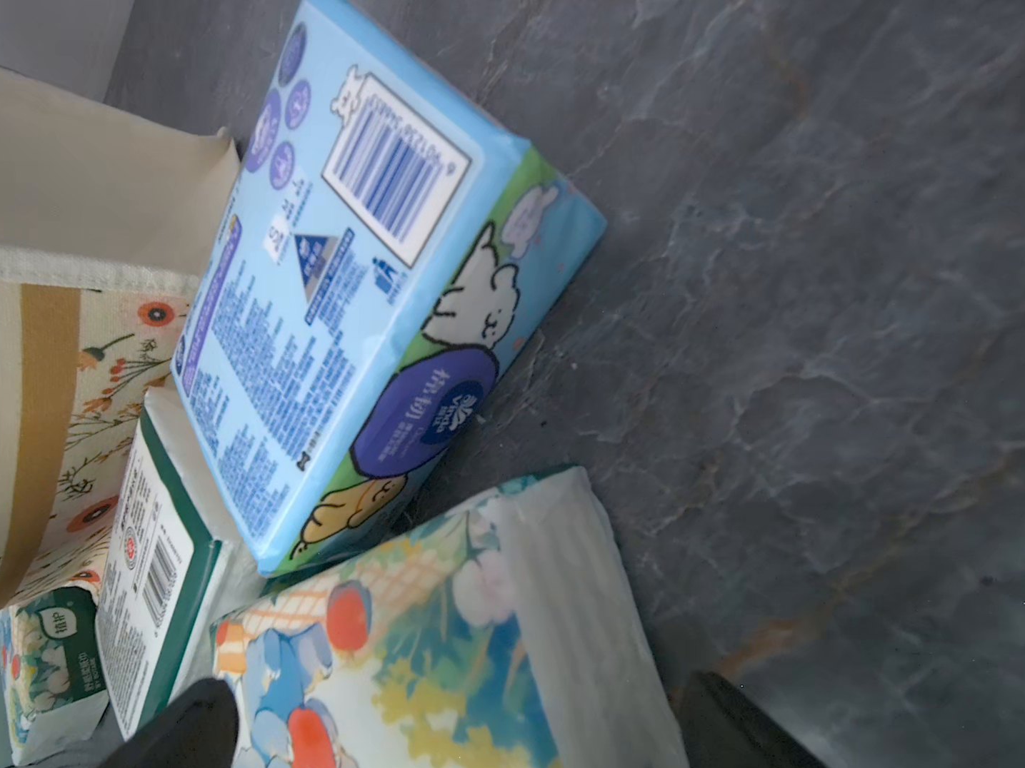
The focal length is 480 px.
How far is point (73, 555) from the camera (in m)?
0.321
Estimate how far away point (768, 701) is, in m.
0.110
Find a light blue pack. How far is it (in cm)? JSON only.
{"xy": [403, 242], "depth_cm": 10.4}
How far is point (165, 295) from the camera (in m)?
0.206
